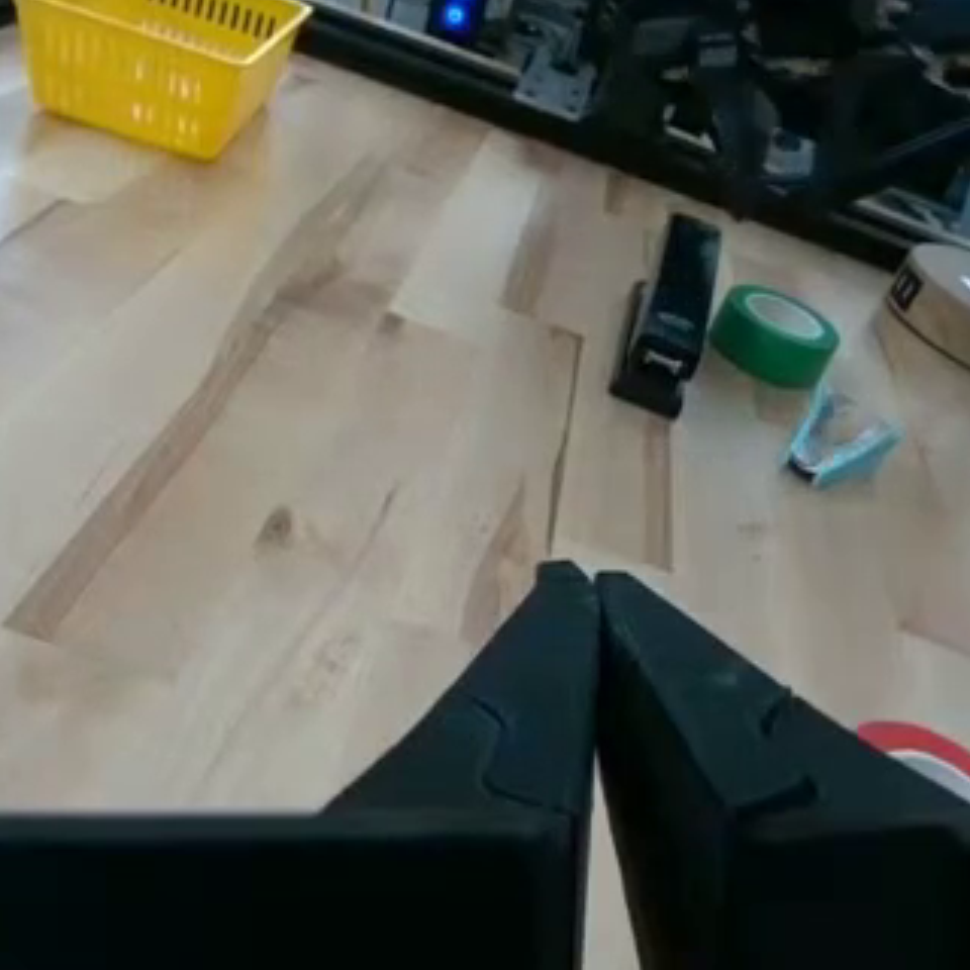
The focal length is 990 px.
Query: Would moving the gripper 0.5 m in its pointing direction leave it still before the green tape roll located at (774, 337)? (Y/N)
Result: N.
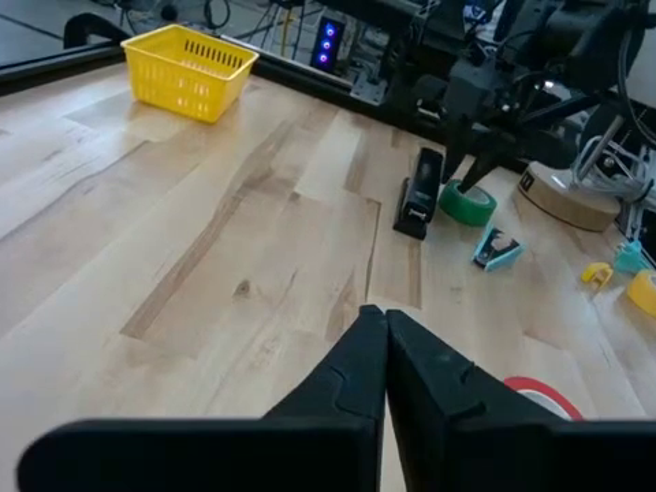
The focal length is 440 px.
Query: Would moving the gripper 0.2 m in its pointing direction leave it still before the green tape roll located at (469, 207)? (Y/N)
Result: Y.
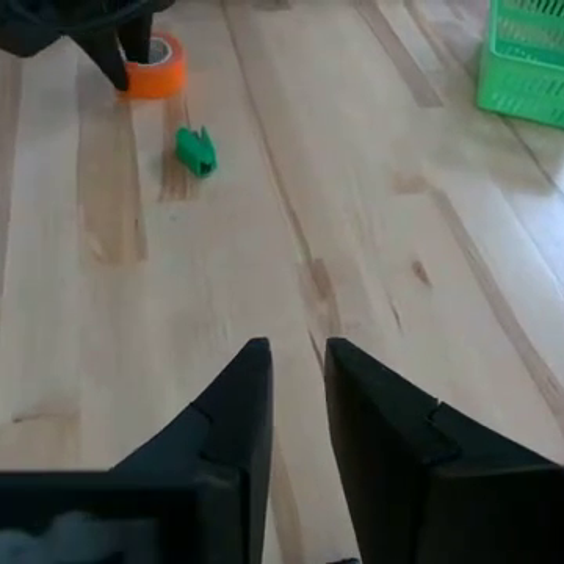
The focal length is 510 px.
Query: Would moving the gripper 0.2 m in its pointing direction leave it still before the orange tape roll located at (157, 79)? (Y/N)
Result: Y.
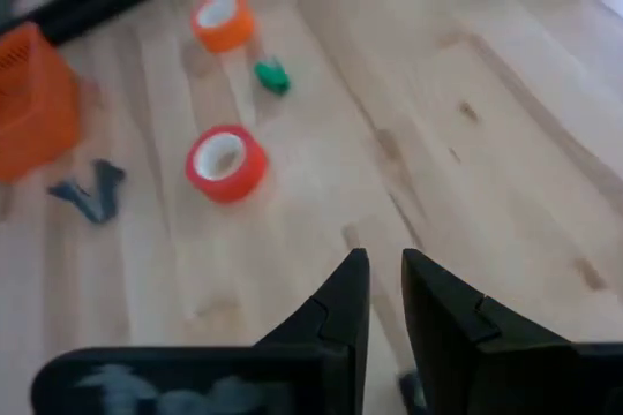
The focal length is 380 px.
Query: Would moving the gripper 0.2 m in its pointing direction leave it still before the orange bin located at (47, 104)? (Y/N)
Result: Y.
